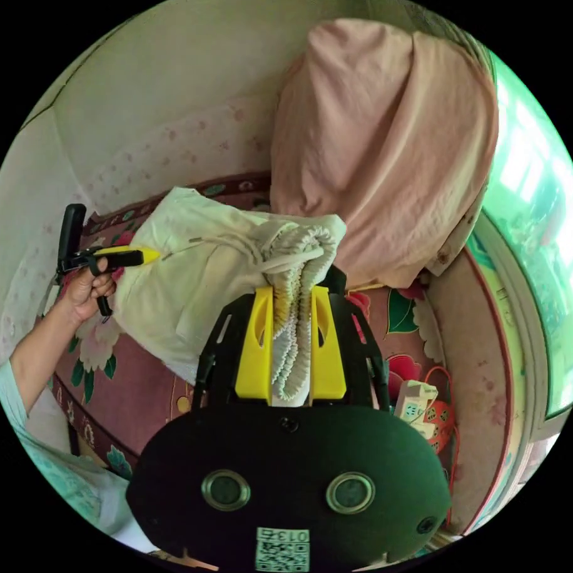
depth order pixel 329,353 vs pixel 357,253 - farther: Pixel 357,253.
pixel 368,171 → pixel 392,262 length: 35.1 centimeters.
camera-to-pixel 392,262 distance: 59.6 centimeters.
Euclidean pixel 394,236–pixel 329,353: 62.3 centimeters.
depth excess of pixel 394,236 over pixel 368,171: 14.2 centimeters.
